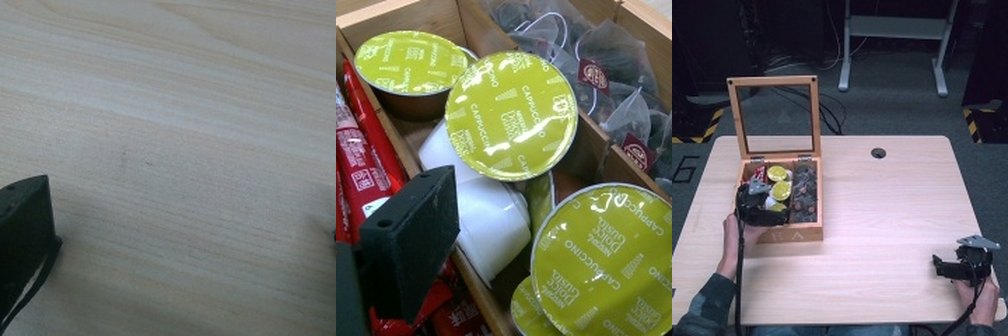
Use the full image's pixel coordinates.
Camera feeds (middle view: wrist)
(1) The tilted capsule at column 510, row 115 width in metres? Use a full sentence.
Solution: The real width of the tilted capsule at column 510, row 115 is roughly 0.053 m.
